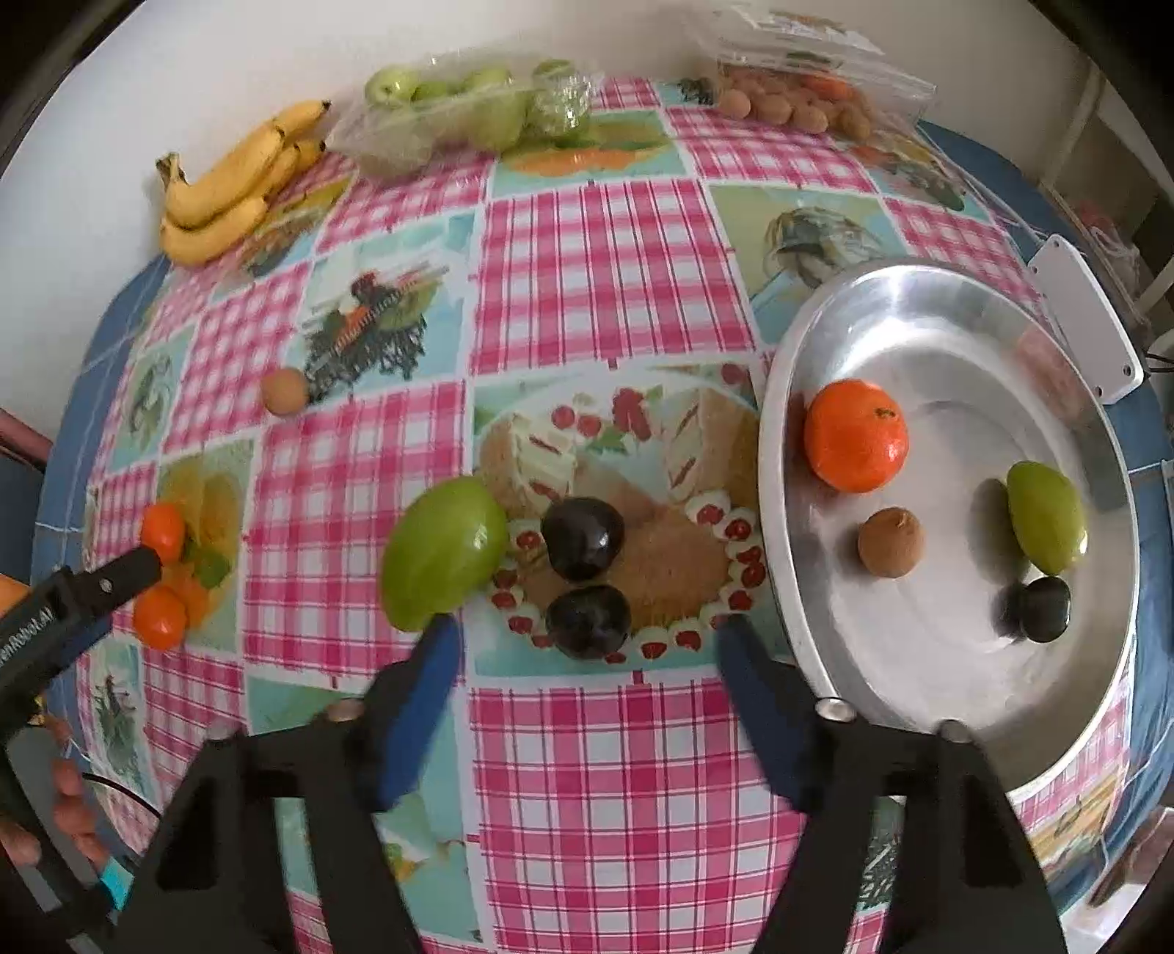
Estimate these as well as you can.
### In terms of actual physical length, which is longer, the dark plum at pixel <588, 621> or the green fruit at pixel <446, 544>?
green fruit

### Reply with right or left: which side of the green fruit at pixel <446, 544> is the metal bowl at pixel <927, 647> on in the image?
right

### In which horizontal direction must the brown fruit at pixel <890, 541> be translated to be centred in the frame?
left

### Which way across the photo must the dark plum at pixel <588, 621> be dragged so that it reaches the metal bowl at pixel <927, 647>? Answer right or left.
right

